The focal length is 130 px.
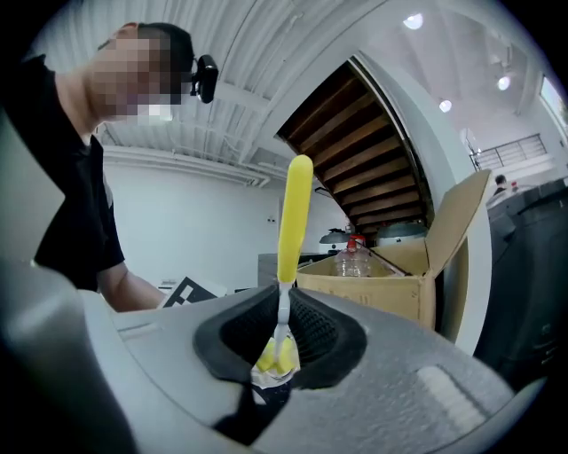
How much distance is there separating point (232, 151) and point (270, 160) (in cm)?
68.3

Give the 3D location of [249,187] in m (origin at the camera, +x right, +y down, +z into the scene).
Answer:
(-0.737, -0.723, 2.738)

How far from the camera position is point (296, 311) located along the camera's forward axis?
0.292 feet

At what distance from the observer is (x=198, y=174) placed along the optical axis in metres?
2.198

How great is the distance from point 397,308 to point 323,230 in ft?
11.306

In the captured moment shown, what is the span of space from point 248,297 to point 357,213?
7.953 feet

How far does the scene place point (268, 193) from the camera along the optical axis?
2.957 m

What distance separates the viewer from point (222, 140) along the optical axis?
1834 millimetres

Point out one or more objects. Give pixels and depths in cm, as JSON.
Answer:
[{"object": "brush", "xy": [293, 217], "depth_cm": 8.0}]

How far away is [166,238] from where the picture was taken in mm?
1762

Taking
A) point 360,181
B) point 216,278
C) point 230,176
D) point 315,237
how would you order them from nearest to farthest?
point 360,181 → point 216,278 → point 230,176 → point 315,237

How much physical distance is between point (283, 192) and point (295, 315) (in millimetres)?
3177

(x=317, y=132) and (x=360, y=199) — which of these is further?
(x=360, y=199)

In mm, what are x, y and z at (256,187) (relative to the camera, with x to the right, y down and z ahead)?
(-620, -740, 2818)

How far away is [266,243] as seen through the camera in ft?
8.920

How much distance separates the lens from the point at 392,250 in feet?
2.124

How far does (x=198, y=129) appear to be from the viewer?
1527 mm

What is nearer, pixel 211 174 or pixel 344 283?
pixel 344 283
